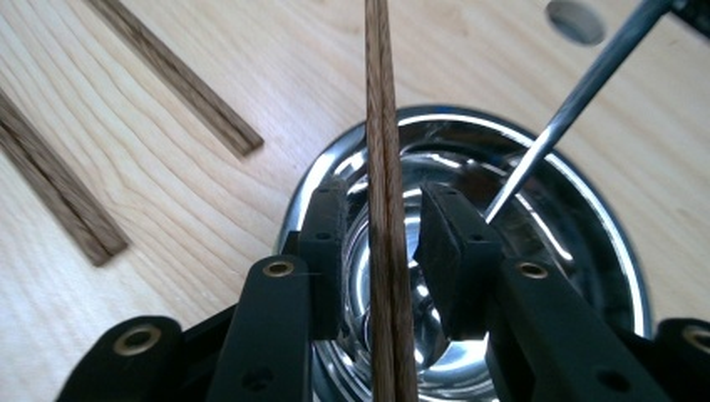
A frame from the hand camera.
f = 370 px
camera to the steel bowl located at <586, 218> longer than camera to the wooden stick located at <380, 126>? Yes
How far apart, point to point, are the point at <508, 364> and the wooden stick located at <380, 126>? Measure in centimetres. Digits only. 7
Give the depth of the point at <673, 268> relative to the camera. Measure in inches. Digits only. 8
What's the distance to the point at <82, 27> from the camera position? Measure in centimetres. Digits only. 20
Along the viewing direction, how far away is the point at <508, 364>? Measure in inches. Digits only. 3
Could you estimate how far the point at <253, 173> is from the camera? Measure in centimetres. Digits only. 18
